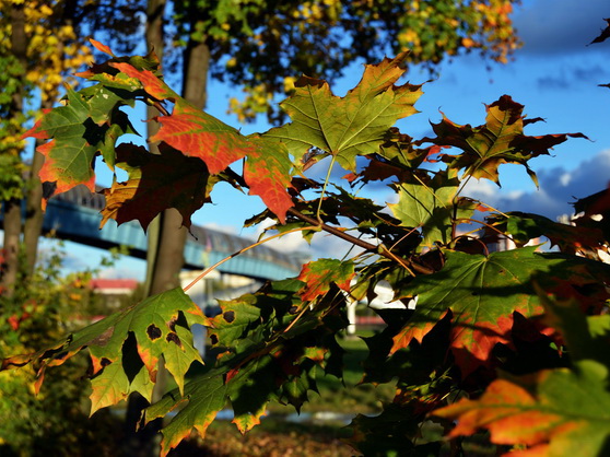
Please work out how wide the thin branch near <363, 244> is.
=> 0.004 meters
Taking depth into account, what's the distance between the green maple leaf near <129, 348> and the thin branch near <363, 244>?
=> 0.179 meters
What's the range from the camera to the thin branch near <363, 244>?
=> 0.740 meters
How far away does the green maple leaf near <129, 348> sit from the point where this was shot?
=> 0.745 meters
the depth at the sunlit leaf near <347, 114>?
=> 0.735 meters
